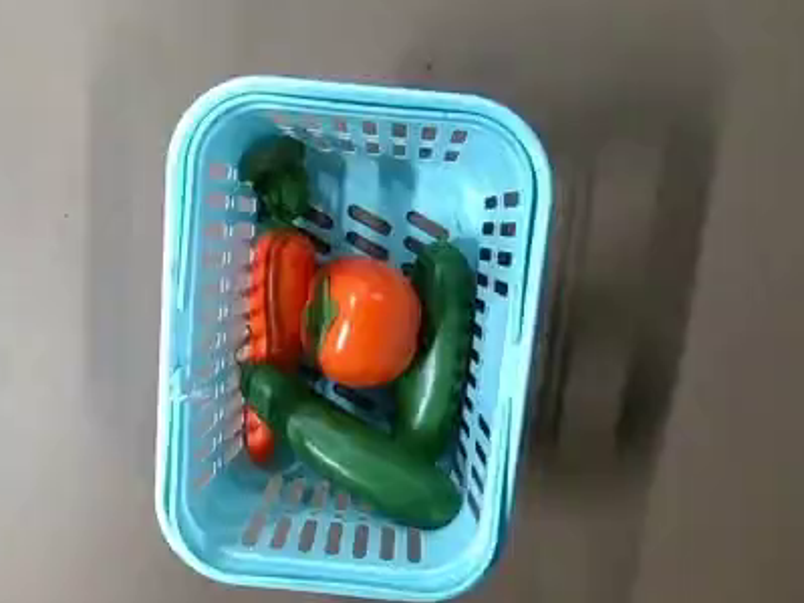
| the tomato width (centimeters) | 7.7 |
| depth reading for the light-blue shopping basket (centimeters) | 45.0 |
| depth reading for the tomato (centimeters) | 47.8 |
